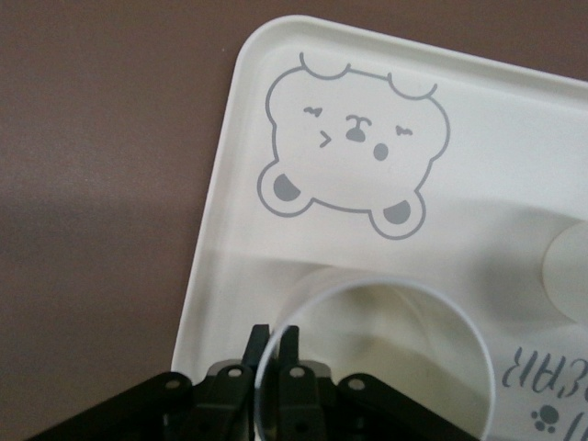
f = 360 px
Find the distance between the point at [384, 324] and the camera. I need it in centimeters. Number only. 19.1
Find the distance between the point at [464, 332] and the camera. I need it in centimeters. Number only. 14.9
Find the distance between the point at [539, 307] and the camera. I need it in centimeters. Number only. 19.8
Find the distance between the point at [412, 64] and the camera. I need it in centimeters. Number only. 19.5
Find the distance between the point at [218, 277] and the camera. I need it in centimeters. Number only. 19.0
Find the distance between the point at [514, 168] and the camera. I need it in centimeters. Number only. 19.8
